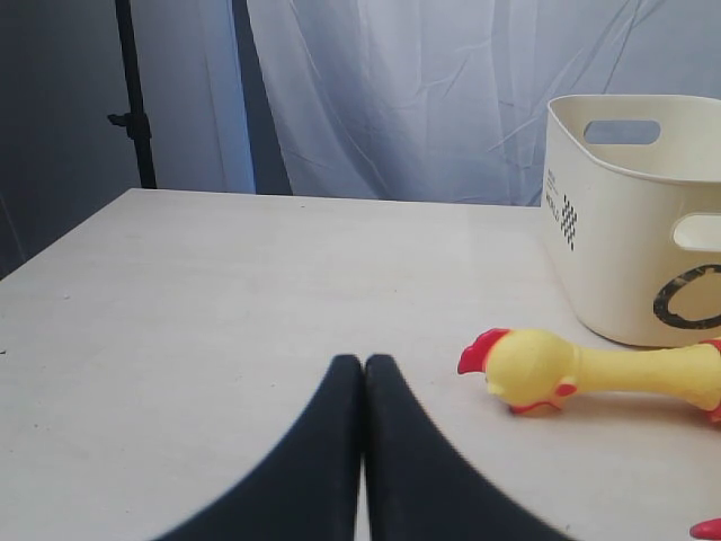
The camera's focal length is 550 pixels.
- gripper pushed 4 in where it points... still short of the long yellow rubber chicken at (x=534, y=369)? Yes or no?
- Yes.
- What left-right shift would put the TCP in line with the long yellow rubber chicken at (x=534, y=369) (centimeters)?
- 10.8 cm to the right.
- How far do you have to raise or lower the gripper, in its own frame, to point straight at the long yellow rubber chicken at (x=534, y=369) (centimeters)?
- 12.4 cm down.
